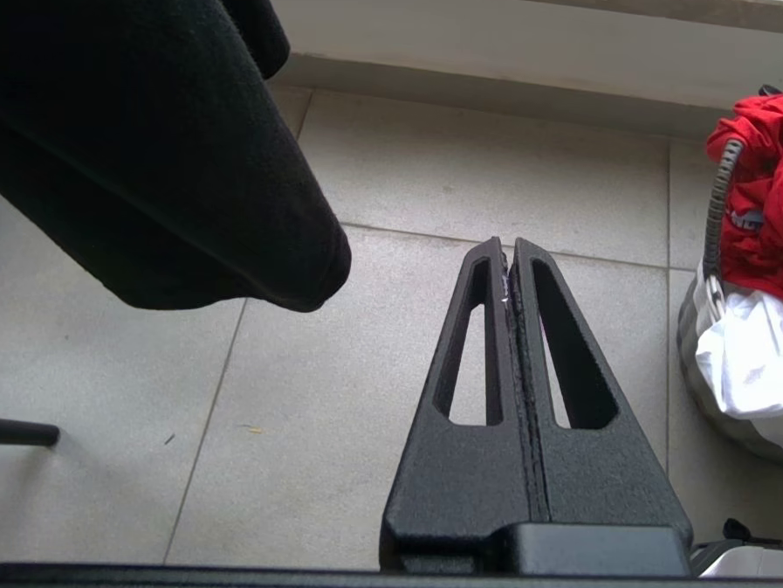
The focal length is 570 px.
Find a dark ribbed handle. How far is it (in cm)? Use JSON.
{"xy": [717, 204], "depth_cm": 45.0}
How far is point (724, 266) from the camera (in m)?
0.499
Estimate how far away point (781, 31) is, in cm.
69.7
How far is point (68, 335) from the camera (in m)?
0.781
